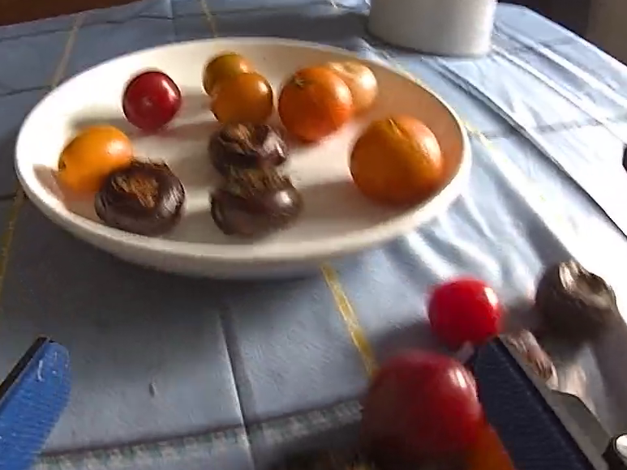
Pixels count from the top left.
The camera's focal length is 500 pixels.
[request] To set a block down between the red tomato near (x=150, y=100) and the small orange fruit near (x=398, y=166) in the image, which side of the small orange fruit near (x=398, y=166) should it go on, right or left?
[reply] left
[request] From the camera's view, does putting your hand on the left side of the small orange fruit near (x=398, y=166) and pushing move the small orange fruit near (x=398, y=166) toward the red tomato near (x=150, y=100)?
[reply] no
